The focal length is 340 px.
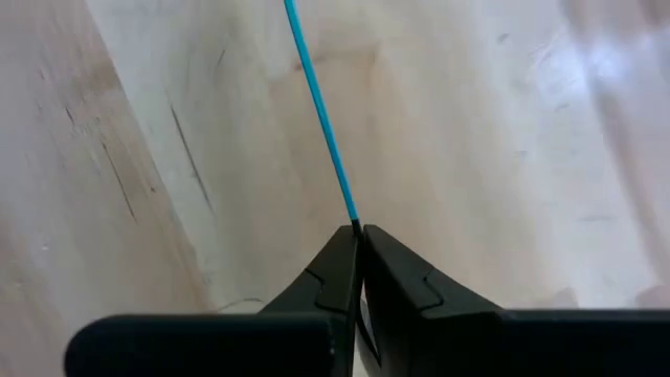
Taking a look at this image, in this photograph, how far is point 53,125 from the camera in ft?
0.357

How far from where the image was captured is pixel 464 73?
0.140 metres

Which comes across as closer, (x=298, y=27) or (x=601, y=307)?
(x=298, y=27)

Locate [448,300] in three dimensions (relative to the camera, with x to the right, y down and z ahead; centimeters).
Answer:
(2.1, 2.0, 6.1)

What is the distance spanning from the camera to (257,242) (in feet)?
0.404

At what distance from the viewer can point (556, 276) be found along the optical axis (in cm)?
14.9

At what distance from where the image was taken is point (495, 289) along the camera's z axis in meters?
0.143

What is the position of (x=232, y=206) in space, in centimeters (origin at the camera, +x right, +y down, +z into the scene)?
(-3.5, 0.6, 12.1)

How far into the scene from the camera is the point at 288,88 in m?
0.125

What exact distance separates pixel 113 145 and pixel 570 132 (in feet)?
0.600

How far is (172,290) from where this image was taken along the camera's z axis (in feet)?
0.386

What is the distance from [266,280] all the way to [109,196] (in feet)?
0.197

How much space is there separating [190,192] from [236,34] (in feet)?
0.192

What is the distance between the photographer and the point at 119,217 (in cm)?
11.4

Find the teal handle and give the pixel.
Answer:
(351, 209)

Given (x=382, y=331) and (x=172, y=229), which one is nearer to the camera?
(x=382, y=331)

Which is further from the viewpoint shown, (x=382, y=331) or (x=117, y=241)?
(x=117, y=241)
